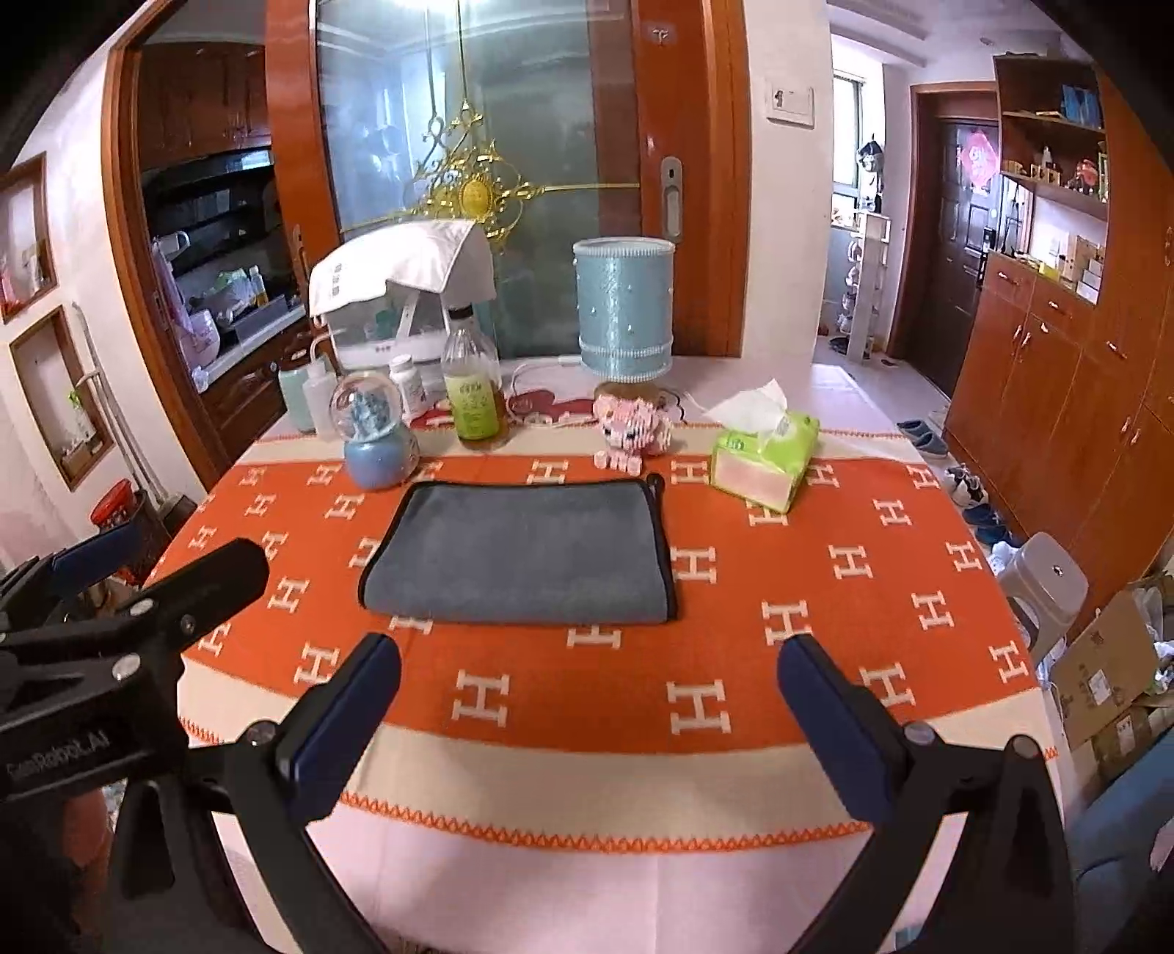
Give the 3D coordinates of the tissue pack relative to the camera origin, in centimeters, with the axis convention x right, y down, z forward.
[18.9, -4.0, 45.7]
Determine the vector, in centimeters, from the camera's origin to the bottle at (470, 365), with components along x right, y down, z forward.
[-14.5, -17.1, 51.8]
